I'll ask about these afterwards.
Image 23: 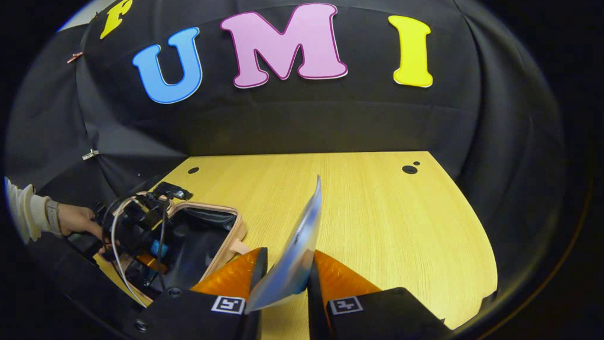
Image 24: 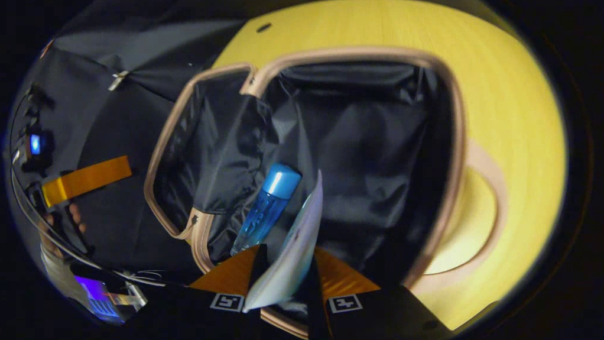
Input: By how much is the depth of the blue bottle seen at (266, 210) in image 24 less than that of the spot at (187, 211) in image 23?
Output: 223 mm
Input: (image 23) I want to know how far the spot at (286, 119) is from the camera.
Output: 624 mm
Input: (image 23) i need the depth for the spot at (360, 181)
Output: 553 mm
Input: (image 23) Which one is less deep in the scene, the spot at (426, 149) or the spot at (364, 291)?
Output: the spot at (364, 291)
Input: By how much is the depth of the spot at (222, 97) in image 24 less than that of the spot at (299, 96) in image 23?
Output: 300 mm
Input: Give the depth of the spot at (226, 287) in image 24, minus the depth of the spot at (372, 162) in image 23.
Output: -569 mm
